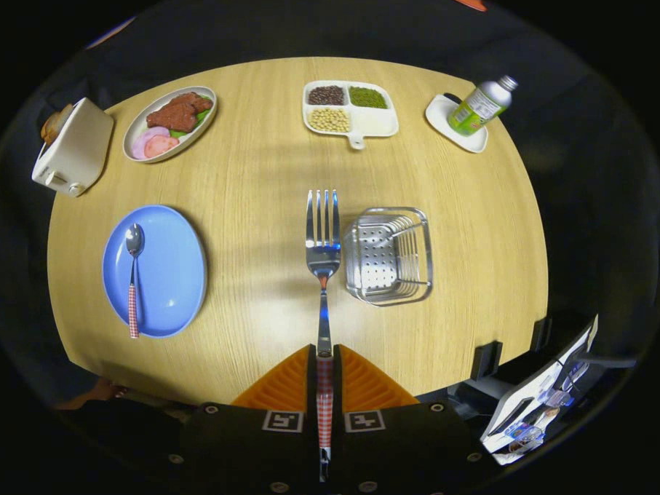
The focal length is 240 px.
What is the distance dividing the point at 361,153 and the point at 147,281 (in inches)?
15.41

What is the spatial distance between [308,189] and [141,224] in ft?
0.880

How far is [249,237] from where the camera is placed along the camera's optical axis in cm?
30.6

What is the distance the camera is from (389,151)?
33.3cm

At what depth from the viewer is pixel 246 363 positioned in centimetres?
28.4

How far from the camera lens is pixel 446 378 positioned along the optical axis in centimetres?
30.1

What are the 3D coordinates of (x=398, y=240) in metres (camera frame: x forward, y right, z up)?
(0.306, 0.090, 0.011)

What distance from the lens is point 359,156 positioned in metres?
0.329

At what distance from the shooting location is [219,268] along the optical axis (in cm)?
29.8

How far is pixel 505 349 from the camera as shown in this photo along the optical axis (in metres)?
0.315

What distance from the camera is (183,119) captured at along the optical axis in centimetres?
29.6

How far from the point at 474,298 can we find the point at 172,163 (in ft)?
1.796

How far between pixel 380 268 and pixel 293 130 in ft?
0.888

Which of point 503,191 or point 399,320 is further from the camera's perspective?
point 503,191

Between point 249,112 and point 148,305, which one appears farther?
point 249,112

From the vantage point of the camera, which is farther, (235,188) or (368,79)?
(368,79)

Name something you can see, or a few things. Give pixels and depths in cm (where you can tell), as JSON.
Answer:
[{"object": "fork", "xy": [323, 250]}, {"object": "tilted bottle", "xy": [481, 105], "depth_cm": 25.9}, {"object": "wire cutlery holder", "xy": [390, 255]}]

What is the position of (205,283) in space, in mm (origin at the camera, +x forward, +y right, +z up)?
(268, -156, -51)
